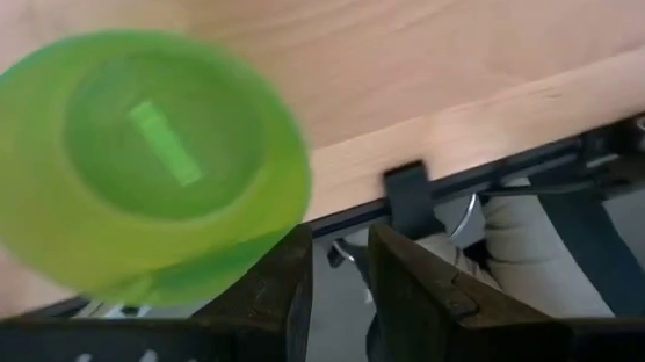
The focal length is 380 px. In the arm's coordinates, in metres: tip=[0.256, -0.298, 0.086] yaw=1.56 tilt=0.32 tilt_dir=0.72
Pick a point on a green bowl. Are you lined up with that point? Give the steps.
Green bowl: at (140, 163)
Spot straight below the gripper: (287, 117)
Gap right in the image ≈ -0.071 m
Gap up in the image ≈ -0.016 m
Image right, in the arm's axes = (cos(yaw), sin(yaw)) = (cos(1.56), sin(1.56)) = (0.011, 1.000)
Image up, in the arm's axes = (-sin(yaw), cos(yaw)) = (-1.000, 0.011)
Move = gap right × image right + gap up × image up = -0.071 × (0.011, 1.000) + (-0.016) × (-1.000, 0.011) = (0.015, -0.071) m
Target = tip + move = (0.256, -0.298) + (0.015, -0.071) = (0.271, -0.369) m
Length of the move = √(0.015² + (-0.071)²) = 0.073 m
Lined up (within 0.02 m)? 0.073 ≥ 0.02, so no
